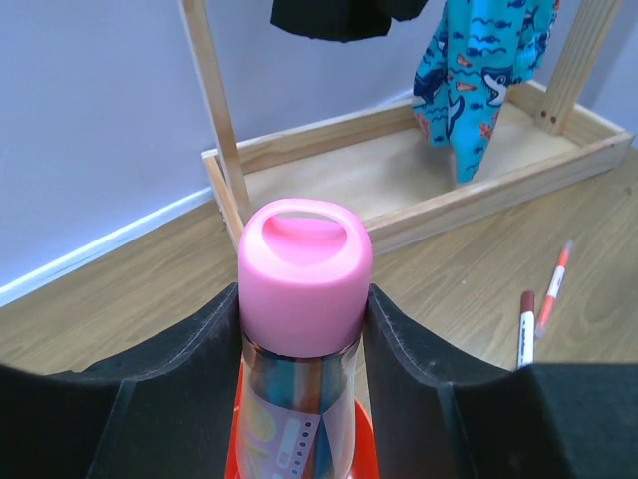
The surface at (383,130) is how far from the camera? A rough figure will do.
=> I'd estimate 64 centimetres.
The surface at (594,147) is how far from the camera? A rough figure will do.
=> I'd estimate 53 centimetres.
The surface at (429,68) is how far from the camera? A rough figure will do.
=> I'd estimate 49 centimetres.
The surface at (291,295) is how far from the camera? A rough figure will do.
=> I'd estimate 11 centimetres.
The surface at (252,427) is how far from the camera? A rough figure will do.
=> I'd estimate 14 centimetres.
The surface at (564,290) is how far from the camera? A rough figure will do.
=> I'd estimate 43 centimetres.
